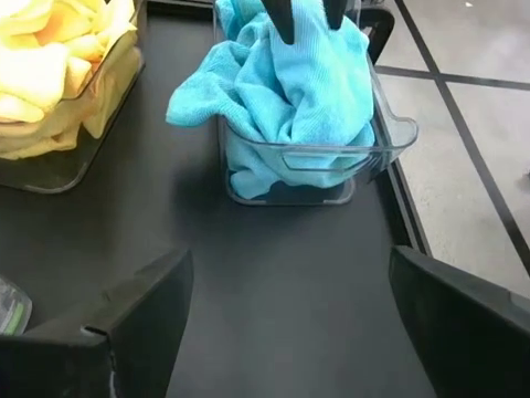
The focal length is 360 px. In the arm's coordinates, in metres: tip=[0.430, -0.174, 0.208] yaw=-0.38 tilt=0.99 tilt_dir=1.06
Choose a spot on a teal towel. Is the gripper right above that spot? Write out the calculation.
Teal towel: at (307, 61)
Going straight down, the gripper lands at: (223, 379)
Gap right in the image: about 0.040 m
Gap up in the image: about 0.208 m
Image right, in the arm's axes = (cos(yaw), sin(yaw)) = (cos(-0.38), sin(-0.38)) = (0.929, -0.371)
Image up, in the arm's axes = (-sin(yaw), cos(yaw)) = (0.371, 0.929)
Move = gap right * image right + gap up * image up = 0.040 * (0.929, -0.371) + 0.208 * (0.371, 0.929) = (0.114, 0.178) m
Target = tip + move = (0.430, -0.174) + (0.114, 0.178) = (0.544, 0.004) m
Distance to move = sqrt(0.114^2 + 0.178^2) = 0.211 m
Lined up (within 0.02 m)? 0.211 >= 0.02, so no
